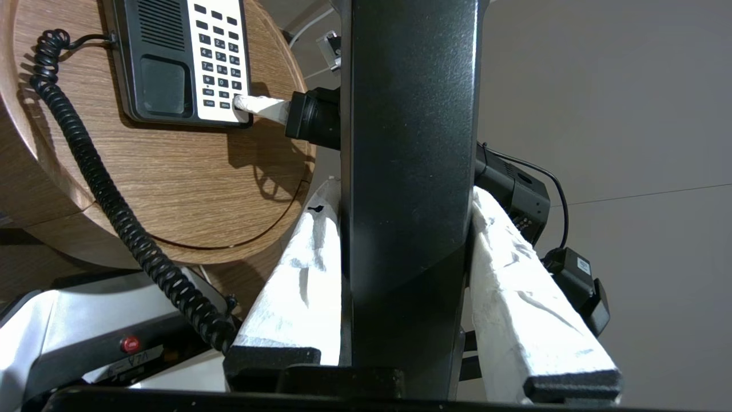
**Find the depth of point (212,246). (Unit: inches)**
It's roughly 18.1 in from the lens.

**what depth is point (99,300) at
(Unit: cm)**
About 62.0 cm from the camera.

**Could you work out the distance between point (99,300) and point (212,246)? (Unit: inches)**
Straight line: 12.8 in.

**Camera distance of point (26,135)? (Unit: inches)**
I'd say 12.0 in.

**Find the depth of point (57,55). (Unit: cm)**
31.6 cm, roughly.

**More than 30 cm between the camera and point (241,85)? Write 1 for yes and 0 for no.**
1

